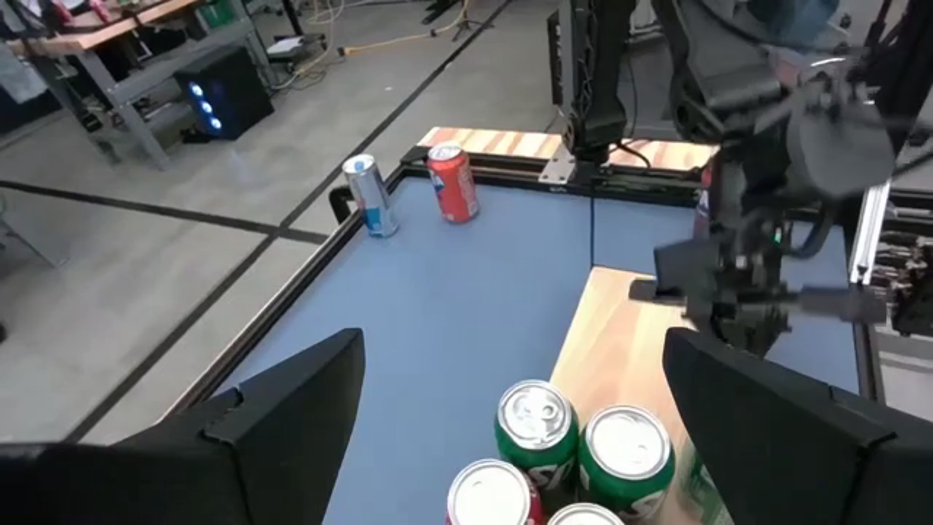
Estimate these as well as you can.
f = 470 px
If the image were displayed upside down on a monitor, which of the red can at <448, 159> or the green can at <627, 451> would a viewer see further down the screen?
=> the red can
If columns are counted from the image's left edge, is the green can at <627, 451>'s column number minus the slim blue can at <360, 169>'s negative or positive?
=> positive
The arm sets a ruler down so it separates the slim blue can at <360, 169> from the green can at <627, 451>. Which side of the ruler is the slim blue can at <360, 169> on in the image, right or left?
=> left
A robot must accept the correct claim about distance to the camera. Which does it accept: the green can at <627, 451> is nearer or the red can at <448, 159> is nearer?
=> the green can is nearer
